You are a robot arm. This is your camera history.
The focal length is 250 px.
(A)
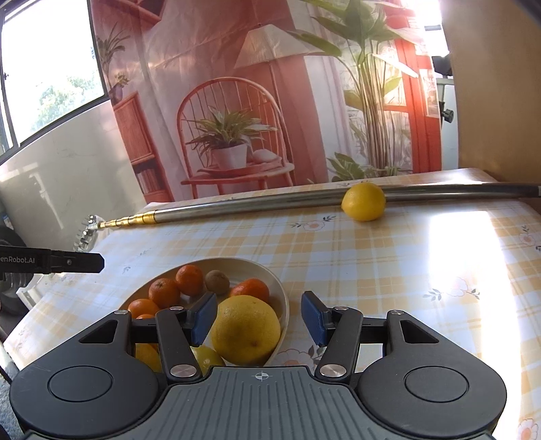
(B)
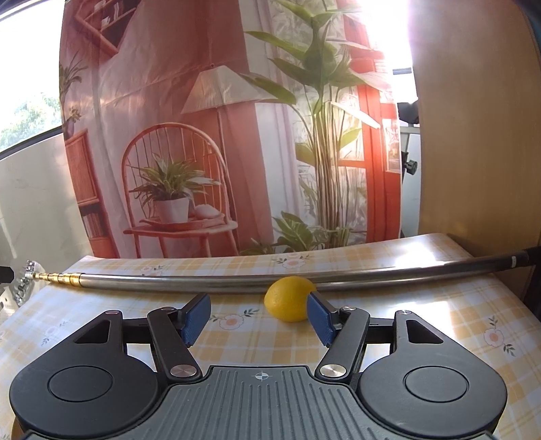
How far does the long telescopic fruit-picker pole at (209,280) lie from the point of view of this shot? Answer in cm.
35.5 centimeters
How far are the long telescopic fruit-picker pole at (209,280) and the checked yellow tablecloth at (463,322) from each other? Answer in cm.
34.9 centimeters
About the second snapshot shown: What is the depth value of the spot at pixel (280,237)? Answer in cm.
77.9 centimeters
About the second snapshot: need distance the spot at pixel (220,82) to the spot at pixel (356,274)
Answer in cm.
61.3 centimeters
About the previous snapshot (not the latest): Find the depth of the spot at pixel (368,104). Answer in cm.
66.0 centimeters
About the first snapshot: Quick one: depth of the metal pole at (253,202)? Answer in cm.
44.9 centimeters
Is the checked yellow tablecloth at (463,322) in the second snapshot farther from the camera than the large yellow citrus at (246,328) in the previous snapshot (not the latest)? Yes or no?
yes
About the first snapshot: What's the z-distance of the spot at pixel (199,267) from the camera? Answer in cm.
29.7 centimeters
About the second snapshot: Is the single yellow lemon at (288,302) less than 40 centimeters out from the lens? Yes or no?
yes
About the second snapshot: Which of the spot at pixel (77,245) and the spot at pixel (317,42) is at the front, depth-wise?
the spot at pixel (317,42)
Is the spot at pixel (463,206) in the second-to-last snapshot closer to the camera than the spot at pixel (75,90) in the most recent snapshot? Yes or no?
yes
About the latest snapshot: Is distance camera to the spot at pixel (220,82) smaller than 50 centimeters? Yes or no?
no
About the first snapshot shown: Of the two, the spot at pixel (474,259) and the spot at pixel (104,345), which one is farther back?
the spot at pixel (474,259)
